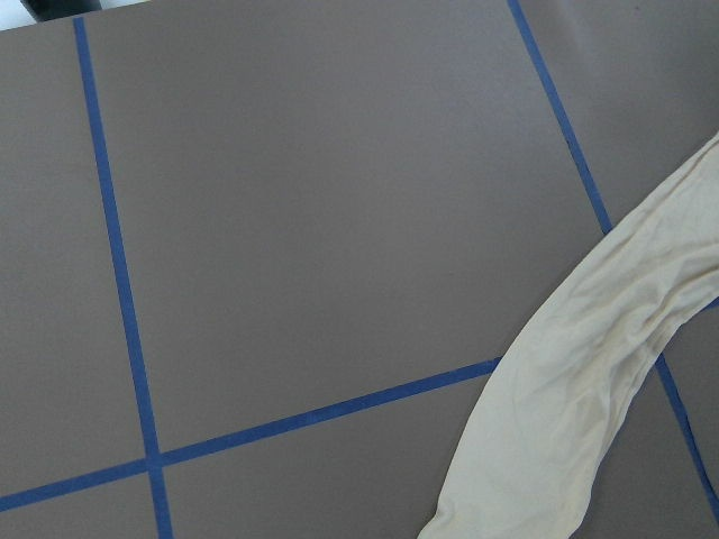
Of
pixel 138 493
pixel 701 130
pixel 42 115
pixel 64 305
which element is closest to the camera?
pixel 138 493

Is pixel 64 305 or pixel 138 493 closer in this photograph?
pixel 138 493

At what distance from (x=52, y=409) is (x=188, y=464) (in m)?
0.110

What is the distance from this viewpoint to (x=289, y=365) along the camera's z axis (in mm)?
405

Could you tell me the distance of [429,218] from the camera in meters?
0.442

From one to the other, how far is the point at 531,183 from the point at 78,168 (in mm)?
386

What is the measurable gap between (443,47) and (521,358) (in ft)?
0.952

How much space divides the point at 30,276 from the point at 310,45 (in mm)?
308

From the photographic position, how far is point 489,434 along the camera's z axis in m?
0.396

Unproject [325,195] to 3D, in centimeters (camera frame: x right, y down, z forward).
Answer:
(-2.9, -6.5, 44.2)

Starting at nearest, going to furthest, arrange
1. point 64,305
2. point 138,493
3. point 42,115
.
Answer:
point 138,493 < point 64,305 < point 42,115

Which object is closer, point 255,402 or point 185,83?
point 255,402

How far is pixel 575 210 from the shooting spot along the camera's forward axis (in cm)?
45.0

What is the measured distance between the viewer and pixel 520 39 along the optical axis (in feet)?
1.609

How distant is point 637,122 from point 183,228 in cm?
41.2

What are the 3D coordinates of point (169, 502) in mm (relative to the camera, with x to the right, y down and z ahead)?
(-138, 166, 376)

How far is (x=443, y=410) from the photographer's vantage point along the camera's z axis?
402 millimetres

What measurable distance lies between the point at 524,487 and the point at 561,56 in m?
0.381

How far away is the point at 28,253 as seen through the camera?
1.366 feet

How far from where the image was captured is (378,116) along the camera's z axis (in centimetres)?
46.3

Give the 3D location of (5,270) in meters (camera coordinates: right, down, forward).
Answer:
(-0.281, -0.002, 0.412)

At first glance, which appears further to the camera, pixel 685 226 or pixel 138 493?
pixel 685 226

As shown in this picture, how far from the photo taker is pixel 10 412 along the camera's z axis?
15.16 inches
